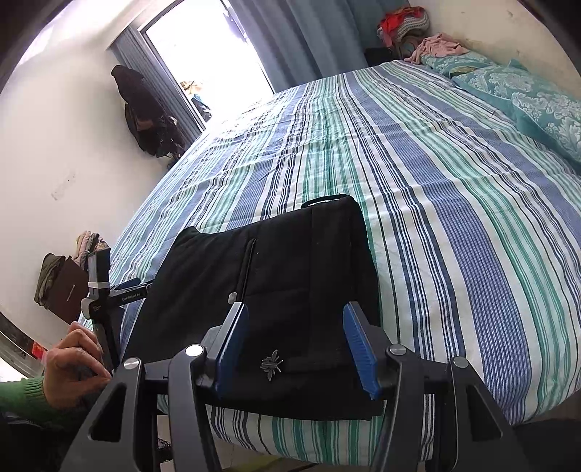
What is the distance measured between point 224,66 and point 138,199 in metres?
2.169

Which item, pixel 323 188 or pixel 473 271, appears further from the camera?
pixel 323 188

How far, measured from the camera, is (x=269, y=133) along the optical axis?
71.2cm

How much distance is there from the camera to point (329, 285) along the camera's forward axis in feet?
0.557

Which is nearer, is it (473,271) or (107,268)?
(473,271)

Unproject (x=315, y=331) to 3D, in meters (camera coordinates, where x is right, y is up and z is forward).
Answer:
(0.015, -0.058, 0.152)

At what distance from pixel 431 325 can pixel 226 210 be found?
405 mm

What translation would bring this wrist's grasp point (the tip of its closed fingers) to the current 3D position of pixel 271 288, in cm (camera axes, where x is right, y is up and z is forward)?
(-2.0, 0.4, 5.8)

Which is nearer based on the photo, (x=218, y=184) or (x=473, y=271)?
(x=473, y=271)

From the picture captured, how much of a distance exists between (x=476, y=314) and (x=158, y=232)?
2.203ft

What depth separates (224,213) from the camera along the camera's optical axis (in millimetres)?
429

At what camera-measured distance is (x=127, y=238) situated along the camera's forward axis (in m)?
0.654

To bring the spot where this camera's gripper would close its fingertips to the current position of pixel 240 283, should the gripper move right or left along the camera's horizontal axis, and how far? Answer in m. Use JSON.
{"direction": "left", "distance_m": 0.051}

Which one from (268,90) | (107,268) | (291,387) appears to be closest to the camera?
(291,387)

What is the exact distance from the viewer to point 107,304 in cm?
26.4

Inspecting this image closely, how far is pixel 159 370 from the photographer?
2.52 inches

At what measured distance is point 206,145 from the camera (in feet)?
3.327

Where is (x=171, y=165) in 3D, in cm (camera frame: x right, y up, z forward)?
(-155.9, 108.1, 240.9)

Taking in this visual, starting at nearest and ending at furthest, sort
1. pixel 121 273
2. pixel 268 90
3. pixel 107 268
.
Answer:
pixel 107 268 < pixel 121 273 < pixel 268 90

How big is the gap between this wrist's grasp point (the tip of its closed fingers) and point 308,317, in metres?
0.035

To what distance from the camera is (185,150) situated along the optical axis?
2.376 m

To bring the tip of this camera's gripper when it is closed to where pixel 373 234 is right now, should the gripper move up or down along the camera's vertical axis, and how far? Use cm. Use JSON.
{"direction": "up", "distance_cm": 5.5}

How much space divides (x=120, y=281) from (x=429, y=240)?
666mm

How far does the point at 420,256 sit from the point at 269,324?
0.166m

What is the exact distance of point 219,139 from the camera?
970 mm

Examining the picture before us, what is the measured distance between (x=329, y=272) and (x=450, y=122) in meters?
0.505

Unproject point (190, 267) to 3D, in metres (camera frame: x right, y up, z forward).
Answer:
(-0.128, -0.022, 0.255)
